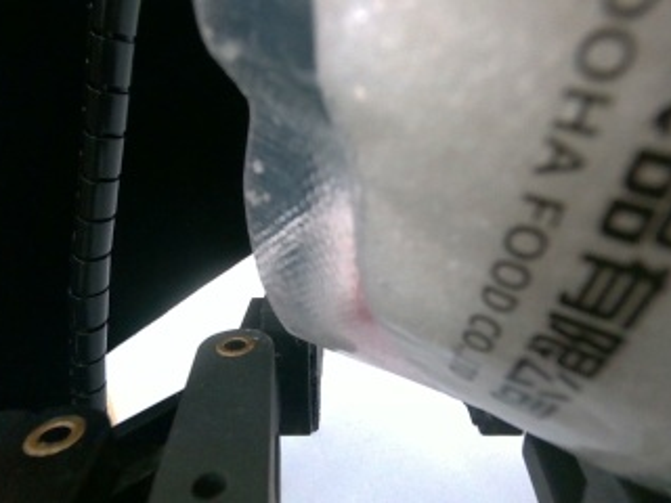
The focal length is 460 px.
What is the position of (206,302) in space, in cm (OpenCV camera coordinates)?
(-11.4, 4.5, 40.6)

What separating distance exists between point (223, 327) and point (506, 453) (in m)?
0.234

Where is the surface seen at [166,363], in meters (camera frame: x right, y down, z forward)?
(-0.135, 0.090, 0.368)

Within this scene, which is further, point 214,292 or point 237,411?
point 214,292

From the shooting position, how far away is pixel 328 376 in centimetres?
29.7

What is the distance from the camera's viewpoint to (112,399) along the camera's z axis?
36.3 centimetres

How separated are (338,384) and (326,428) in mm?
30

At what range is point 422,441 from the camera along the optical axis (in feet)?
0.793

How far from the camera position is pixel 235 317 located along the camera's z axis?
376mm

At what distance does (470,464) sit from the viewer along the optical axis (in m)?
0.224

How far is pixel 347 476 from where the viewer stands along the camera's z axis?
24.3 centimetres

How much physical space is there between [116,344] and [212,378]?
38.9cm

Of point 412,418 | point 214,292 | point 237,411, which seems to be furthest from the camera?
point 214,292

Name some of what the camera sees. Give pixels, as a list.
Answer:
- bag (554, 189)

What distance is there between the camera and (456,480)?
0.221 metres

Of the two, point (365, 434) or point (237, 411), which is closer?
point (237, 411)

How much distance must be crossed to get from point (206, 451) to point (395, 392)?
224 mm

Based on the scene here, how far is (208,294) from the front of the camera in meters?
0.414
